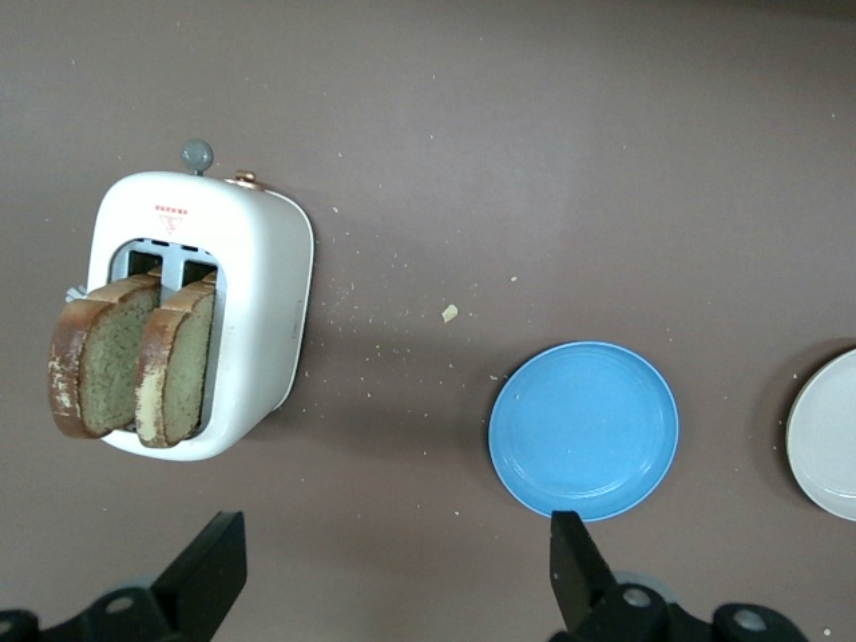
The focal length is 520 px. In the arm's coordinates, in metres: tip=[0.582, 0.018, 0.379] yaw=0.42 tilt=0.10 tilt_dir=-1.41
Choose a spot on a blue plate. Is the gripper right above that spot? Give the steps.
Blue plate: at (583, 420)
Where the gripper would land: (432, 320)
Offset right in the image ≈ 0.160 m
Offset up in the image ≈ -0.111 m
Image right, in the arm's axes = (cos(yaw), sin(yaw)) = (cos(0.42), sin(0.42)) = (0.913, 0.408)
Image up, in the arm's axes = (-sin(yaw), cos(yaw)) = (-0.408, 0.913)
Move = offset right · image right + offset up · image up = 0.160 · (0.913, 0.408) + (-0.111) · (-0.408, 0.913) = (0.191, -0.036) m
New position = tip + move = (0.582, 0.018) + (0.191, -0.036) = (0.773, -0.018) m
Length of the move = √(0.191² + (-0.036)²) = 0.194 m
Lined up (within 0.02 m)? 0.194 ≥ 0.02, so no
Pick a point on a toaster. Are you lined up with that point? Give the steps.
Toaster: at (191, 226)
Where the gripper would land: (432, 320)
Offset right in the image ≈ -0.168 m
Offset up in the image ≈ 0.098 m
Image right, in the arm's axes = (cos(yaw), sin(yaw)) = (cos(0.42), sin(0.42)) = (0.913, 0.408)
Image up, in the arm's axes = (-sin(yaw), cos(yaw)) = (-0.408, 0.913)
Move = offset right · image right + offset up · image up = -0.168 · (0.913, 0.408) + 0.098 · (-0.408, 0.913) = (-0.193, 0.021) m
New position = tip + move = (0.582, 0.018) + (-0.193, 0.021) = (0.389, 0.039) m
Length of the move = √((-0.193)² + 0.021²) = 0.194 m
Lined up (within 0.02 m)? 0.194 ≥ 0.02, so no
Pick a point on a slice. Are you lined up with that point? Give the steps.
Slice: at (99, 327)
Where the gripper would land: (432, 320)
Offset right in the image ≈ -0.207 m
Offset up in the image ≈ 0.035 m
Image right, in the arm's axes = (cos(yaw), sin(yaw)) = (cos(0.42), sin(0.42)) = (0.913, 0.408)
Image up, in the arm's axes = (-sin(yaw), cos(yaw)) = (-0.408, 0.913)
Move = offset right · image right + offset up · image up = -0.207 · (0.913, 0.408) + 0.035 · (-0.408, 0.913) = (-0.203, -0.053) m
New position = tip + move = (0.582, 0.018) + (-0.203, -0.053) = (0.379, -0.035) m
Length of the move = √((-0.203)² + (-0.053)²) = 0.210 m
Lined up (within 0.02 m)? 0.210 ≥ 0.02, so no
